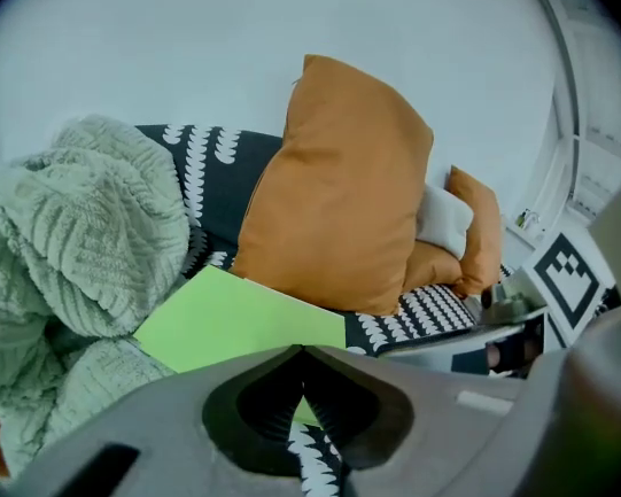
### depth of the green cover located at <239, 321>
Give it in cm. A rough figure will do. Spell it out.
nineteen centimetres

### What's the depth of the surface at <287, 288> in this frame in cm? A rough figure will do. Spell it out.
twenty-seven centimetres

### From this vantage point, how far off is the surface at <204, 157> in cm? A rough figure will do. Spell it out.
thirty-two centimetres

### What's the depth of the surface at <212, 181> in this frame in cm? A rough figure will do. Spell it out.
thirty-four centimetres

